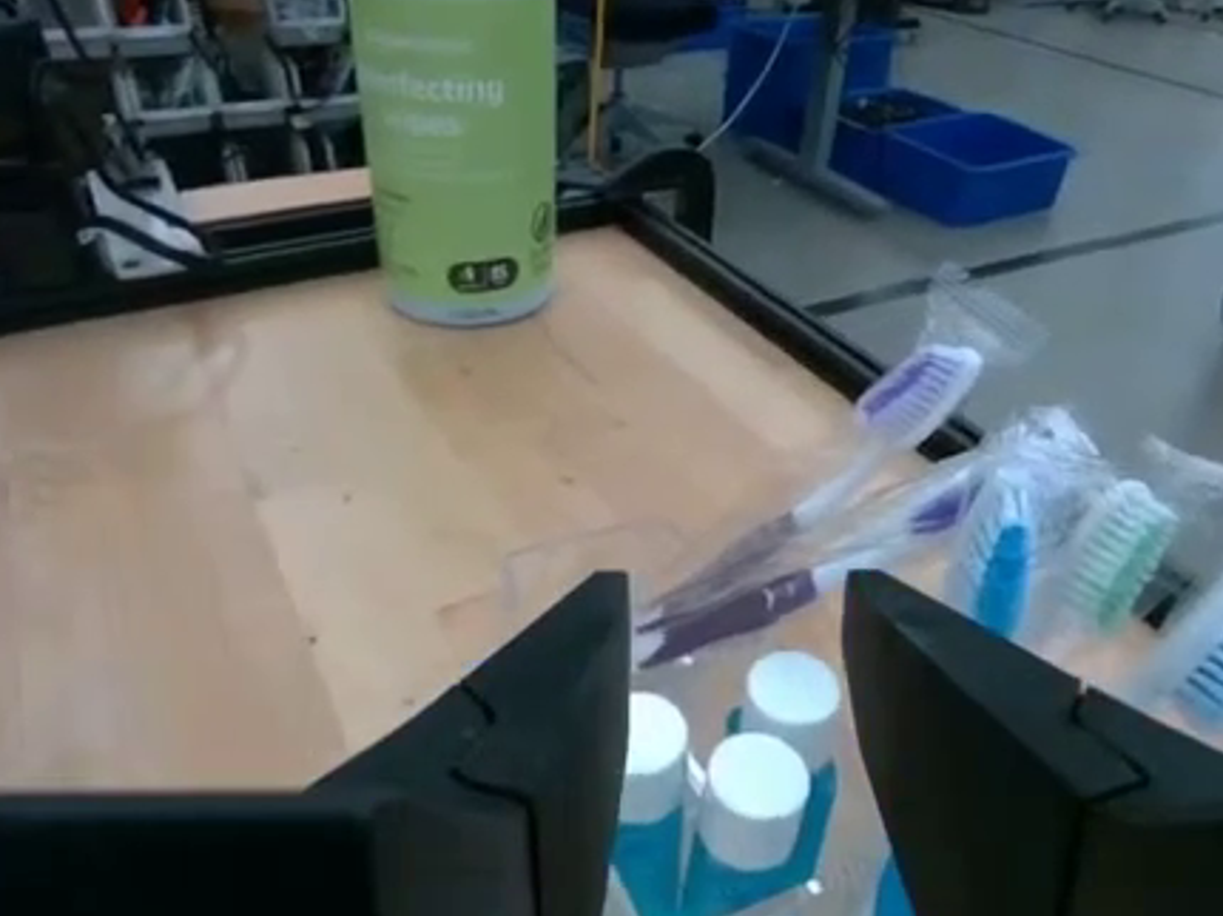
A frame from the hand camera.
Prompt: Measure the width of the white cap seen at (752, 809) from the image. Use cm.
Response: 2.0 centimetres

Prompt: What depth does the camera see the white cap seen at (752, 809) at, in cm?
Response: 19.3 centimetres

